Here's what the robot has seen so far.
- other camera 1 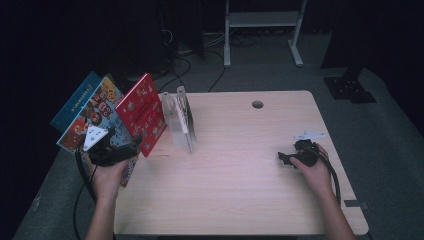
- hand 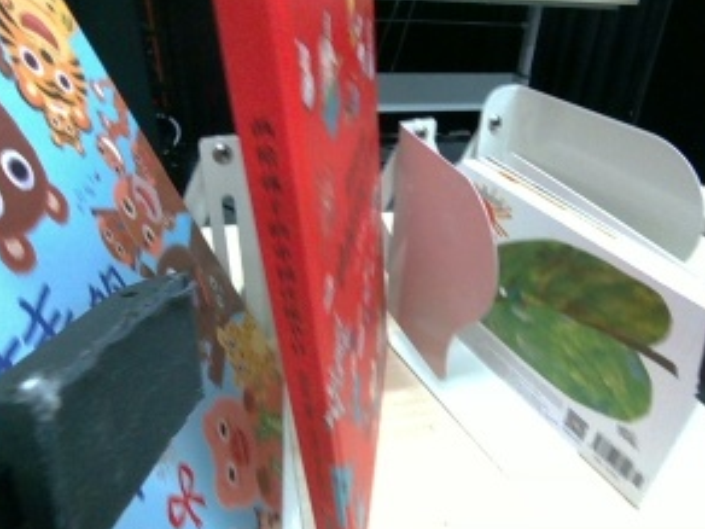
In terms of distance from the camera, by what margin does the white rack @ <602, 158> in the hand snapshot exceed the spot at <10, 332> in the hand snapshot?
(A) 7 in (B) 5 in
B
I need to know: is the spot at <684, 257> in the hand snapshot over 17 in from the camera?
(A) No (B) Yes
A
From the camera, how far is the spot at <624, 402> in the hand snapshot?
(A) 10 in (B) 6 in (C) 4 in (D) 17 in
A
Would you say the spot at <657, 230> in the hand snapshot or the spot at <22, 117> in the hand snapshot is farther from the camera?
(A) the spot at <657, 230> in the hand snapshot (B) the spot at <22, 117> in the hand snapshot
A
